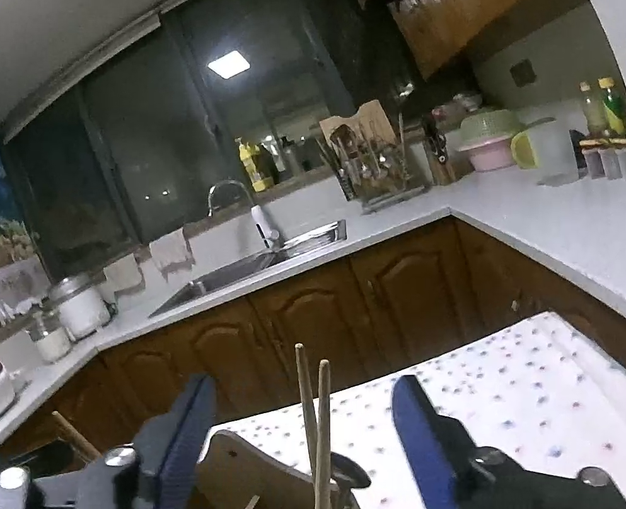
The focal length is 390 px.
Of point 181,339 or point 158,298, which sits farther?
point 158,298

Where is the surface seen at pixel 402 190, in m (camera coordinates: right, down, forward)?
(0.363, -0.263, 1.538)

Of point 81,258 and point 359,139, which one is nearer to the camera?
point 359,139

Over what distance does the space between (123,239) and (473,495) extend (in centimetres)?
226.4

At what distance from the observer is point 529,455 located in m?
0.285

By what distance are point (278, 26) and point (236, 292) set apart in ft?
4.581

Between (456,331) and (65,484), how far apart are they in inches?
52.08

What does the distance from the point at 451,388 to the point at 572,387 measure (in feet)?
0.510

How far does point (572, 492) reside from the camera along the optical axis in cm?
6.0

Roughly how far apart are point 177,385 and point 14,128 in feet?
6.558

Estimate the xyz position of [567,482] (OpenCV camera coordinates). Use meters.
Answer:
(0.059, 0.051, 0.063)

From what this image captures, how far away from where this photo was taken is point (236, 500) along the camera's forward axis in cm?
22.9

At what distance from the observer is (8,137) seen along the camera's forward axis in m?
1.876

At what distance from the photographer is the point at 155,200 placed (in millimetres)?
1979

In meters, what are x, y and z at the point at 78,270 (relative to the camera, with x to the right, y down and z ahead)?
(-1.434, 0.081, 2.074)

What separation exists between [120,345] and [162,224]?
0.825 metres

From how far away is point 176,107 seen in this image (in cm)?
187.6

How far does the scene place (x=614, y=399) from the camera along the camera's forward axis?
10.98 inches

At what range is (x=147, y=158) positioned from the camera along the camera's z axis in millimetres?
1942

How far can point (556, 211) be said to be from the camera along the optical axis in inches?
27.46

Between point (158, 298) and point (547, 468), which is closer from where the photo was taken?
point (547, 468)

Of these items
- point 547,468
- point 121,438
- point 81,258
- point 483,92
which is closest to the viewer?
point 547,468

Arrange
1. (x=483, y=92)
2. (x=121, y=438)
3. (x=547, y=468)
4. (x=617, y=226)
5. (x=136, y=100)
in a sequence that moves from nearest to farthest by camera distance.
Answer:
1. (x=547, y=468)
2. (x=617, y=226)
3. (x=121, y=438)
4. (x=483, y=92)
5. (x=136, y=100)
